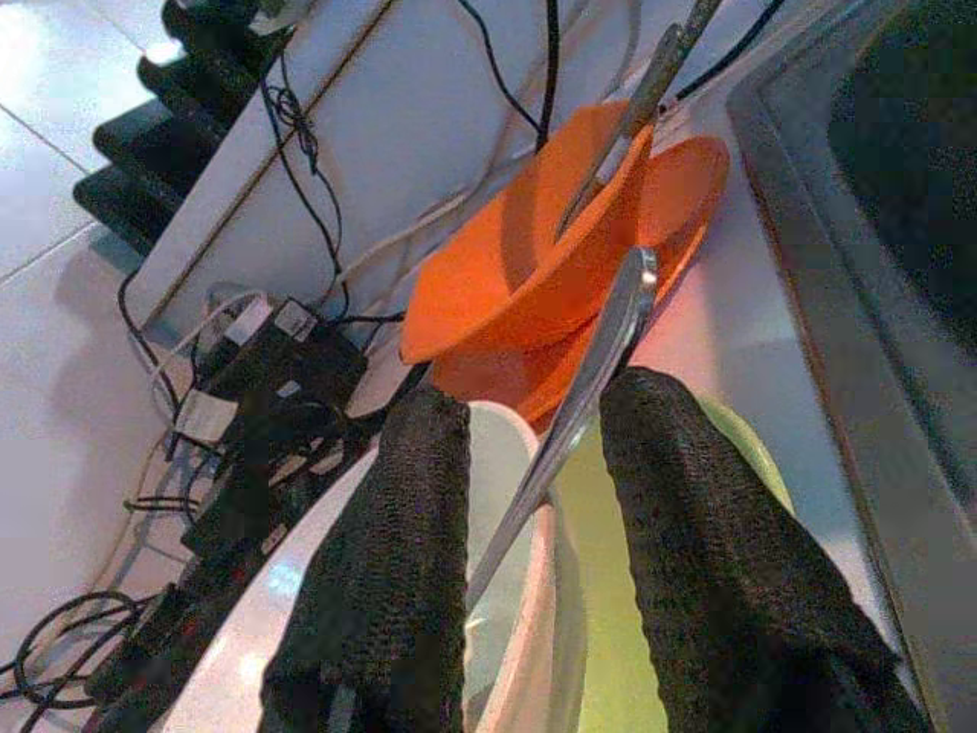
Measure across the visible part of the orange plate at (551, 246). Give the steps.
Actual size ≈ 12.4 cm
Opposite edges: (445, 353), (648, 150)
Apparent size = √((648 − 445)² + (353 − 150)²) = 287 px
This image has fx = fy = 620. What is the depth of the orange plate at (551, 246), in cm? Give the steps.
Depth = focal length × actual size ÷ apparent size = 620 × 12.4 ÷ 287 = 26.8 cm
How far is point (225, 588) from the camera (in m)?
0.414
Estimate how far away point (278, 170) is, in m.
0.532
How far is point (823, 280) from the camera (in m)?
0.217
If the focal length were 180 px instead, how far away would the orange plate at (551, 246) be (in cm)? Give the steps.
Depth = focal length × actual size ÷ apparent size = 180 × 12.4 ÷ 287 = 7.8 cm
